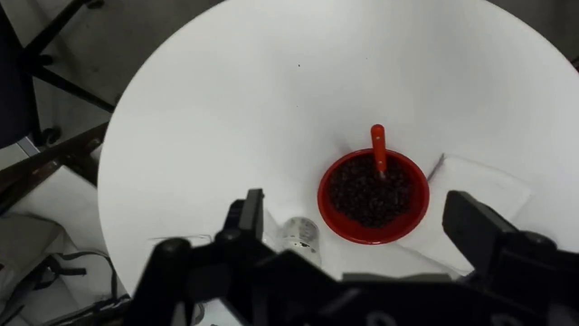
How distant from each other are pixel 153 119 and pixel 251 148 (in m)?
0.17

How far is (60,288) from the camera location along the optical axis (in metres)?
1.24

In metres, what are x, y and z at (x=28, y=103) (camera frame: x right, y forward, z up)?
(-0.796, 1.016, 0.184)

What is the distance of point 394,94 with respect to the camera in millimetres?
490

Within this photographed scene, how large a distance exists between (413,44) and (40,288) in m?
1.44

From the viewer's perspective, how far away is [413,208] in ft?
1.68

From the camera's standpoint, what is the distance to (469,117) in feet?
1.60

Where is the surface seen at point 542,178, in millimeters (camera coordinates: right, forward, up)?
(386, 507, -22)

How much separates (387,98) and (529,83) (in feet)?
0.62

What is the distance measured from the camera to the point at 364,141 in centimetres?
52.3

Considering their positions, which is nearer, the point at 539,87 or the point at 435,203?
the point at 539,87

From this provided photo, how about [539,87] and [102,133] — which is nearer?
[539,87]

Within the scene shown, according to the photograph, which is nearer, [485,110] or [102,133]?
[485,110]

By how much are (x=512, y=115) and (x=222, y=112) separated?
43.4 cm

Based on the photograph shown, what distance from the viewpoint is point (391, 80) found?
48.3 centimetres

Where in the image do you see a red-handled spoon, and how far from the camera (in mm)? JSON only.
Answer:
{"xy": [378, 147], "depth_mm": 465}

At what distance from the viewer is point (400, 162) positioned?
1.599 ft

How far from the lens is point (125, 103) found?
55.8 cm
